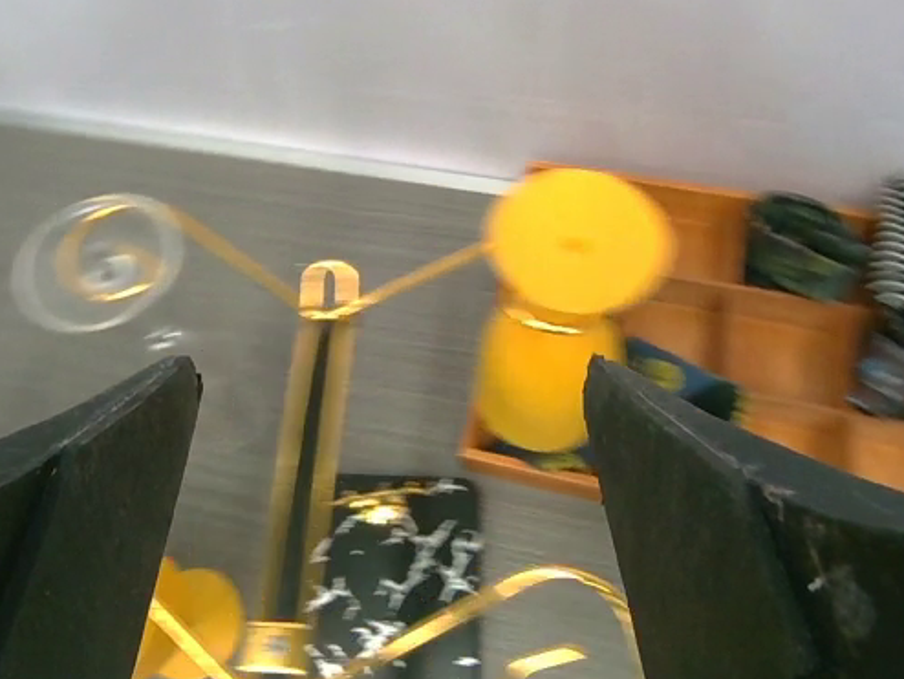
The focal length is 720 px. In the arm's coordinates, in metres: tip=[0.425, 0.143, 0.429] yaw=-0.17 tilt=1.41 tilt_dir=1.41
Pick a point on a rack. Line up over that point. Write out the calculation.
Rack: at (308, 445)
Spot straight below the gripper: (446, 605)
Offset right in the picture ≈ -0.046 m
Offset up in the picture ≈ 0.031 m
Picture right, in the arm's axes = (cos(yaw), sin(yaw)) = (cos(-0.17), sin(-0.17)) = (0.986, -0.169)
Picture up, in the arm's axes = (-sin(yaw), cos(yaw)) = (0.169, 0.986)
Move = offset right × picture right + offset up × picture up = -0.046 × (0.986, -0.169) + 0.031 × (0.169, 0.986) = (-0.040, 0.038) m
Goal = tip + move = (0.425, 0.143) + (-0.040, 0.038) = (0.385, 0.181) m
Length of the move = √((-0.040)² + 0.038²) = 0.055 m
Lined up before moving (within 0.02 m)? 0.055 ≥ 0.02, so no
